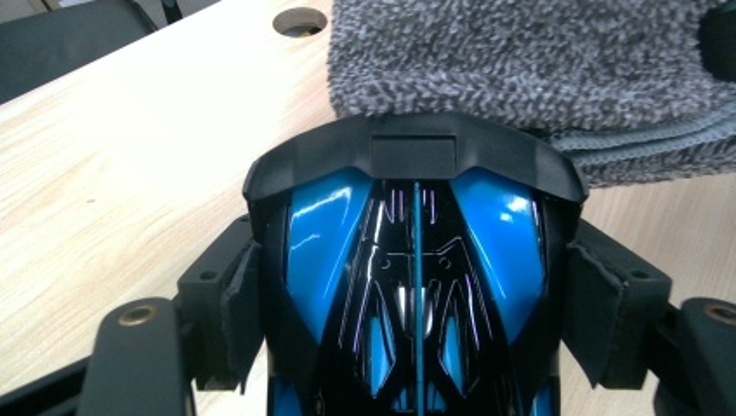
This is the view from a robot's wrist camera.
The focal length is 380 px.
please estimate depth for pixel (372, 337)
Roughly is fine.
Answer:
Roughly 7 cm.
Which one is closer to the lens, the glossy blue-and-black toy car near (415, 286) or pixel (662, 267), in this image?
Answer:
The glossy blue-and-black toy car near (415, 286) is nearer.
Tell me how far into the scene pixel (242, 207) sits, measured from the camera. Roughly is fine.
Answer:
Looks like 23 cm.
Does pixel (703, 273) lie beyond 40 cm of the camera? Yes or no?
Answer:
no
